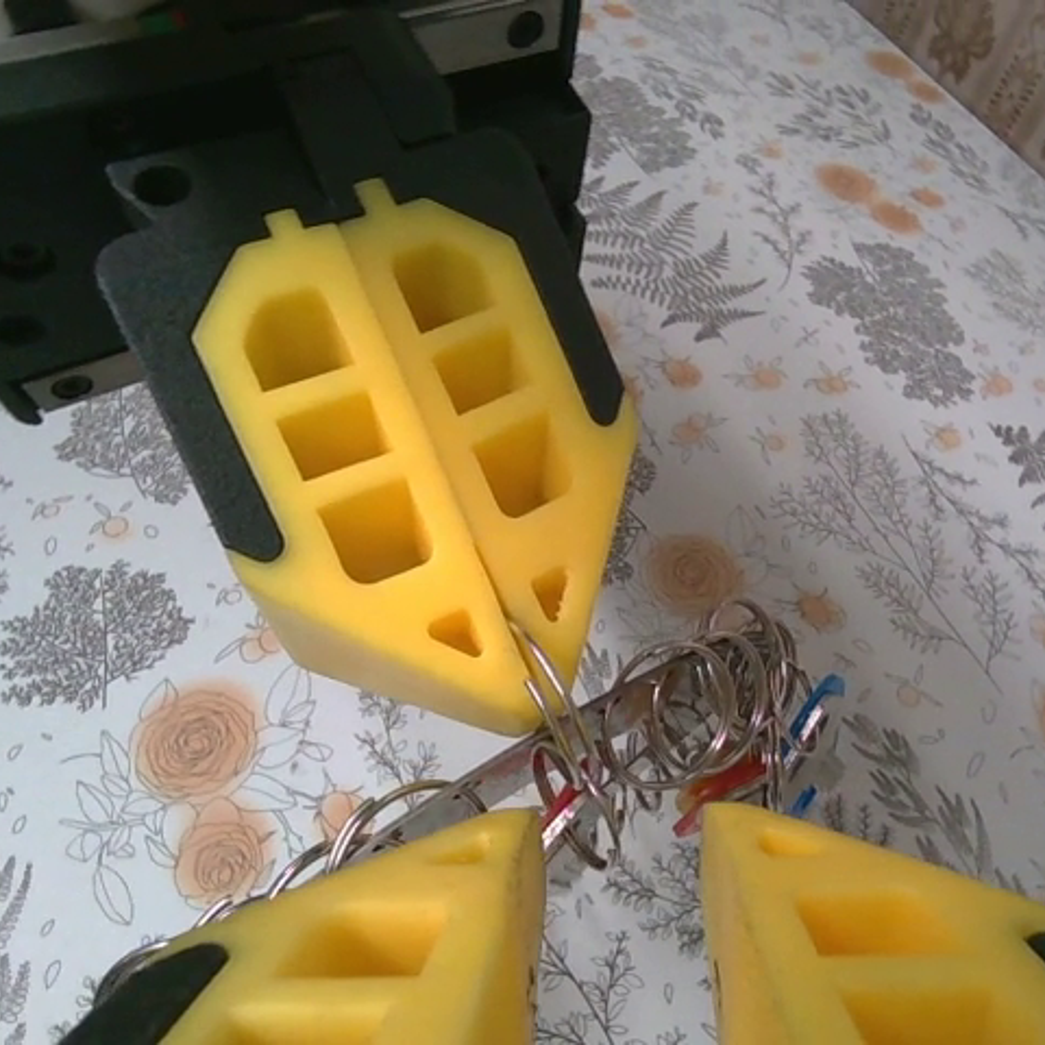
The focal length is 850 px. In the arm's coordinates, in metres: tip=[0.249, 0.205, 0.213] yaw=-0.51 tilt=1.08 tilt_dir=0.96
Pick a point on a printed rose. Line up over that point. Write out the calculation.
Printed rose: pixel (194, 741)
Spot straight below the gripper: (505, 1031)
Error right in the picture ~ -0.110 m
Error up in the picture ~ 0.085 m
Picture right, in the arm's axes = (cos(yaw), sin(yaw)) = (cos(-0.51), sin(-0.51)) = (0.873, -0.488)
Picture up, in the arm's axes = (-sin(yaw), cos(yaw)) = (0.488, 0.873)
Move = error right * picture right + error up * picture up = -0.110 * (0.873, -0.488) + 0.085 * (0.488, 0.873) = (-0.055, 0.128) m
Target = tip + move = (0.249, 0.205) + (-0.055, 0.128) = (0.194, 0.333) m
Length of the move = sqrt((-0.055)**2 + 0.128**2) = 0.139 m
Lined up to begin with (within 0.02 m)? 0.139 >= 0.02, so no
